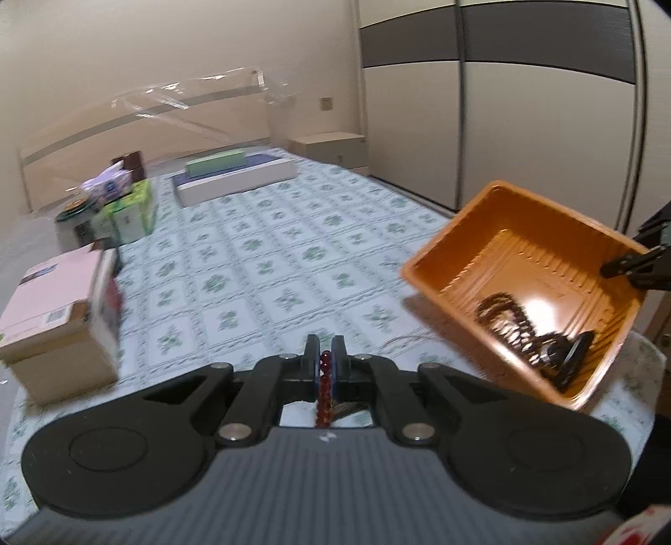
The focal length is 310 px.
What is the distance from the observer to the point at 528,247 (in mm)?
368

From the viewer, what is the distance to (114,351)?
1.097ft

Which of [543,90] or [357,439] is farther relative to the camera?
[543,90]

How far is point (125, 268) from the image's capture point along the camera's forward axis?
54.9cm

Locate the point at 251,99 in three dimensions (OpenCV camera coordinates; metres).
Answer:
(-0.442, -0.987, 1.627)

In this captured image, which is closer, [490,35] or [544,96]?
[544,96]

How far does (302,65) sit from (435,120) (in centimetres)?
93.2

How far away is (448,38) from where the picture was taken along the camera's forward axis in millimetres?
1145

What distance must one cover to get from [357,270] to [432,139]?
1370 millimetres

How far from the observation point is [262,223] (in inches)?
25.98

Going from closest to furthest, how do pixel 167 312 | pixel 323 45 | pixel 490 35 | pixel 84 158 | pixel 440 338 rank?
pixel 440 338 → pixel 167 312 → pixel 490 35 → pixel 84 158 → pixel 323 45

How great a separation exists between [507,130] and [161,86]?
5.942 feet

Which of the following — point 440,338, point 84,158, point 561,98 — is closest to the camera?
point 440,338

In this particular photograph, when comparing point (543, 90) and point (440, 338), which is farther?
point (543, 90)

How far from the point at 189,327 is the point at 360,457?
38.8cm

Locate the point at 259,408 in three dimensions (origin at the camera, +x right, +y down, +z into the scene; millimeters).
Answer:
(-16, 35, 69)

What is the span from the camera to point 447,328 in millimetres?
349

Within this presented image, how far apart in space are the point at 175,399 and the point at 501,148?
1488 millimetres

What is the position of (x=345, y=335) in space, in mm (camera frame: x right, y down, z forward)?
(22, 81, 360)

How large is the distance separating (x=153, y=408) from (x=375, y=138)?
7.085 ft

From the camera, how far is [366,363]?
101 millimetres

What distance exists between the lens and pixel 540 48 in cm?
77.2

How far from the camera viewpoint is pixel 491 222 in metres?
0.401
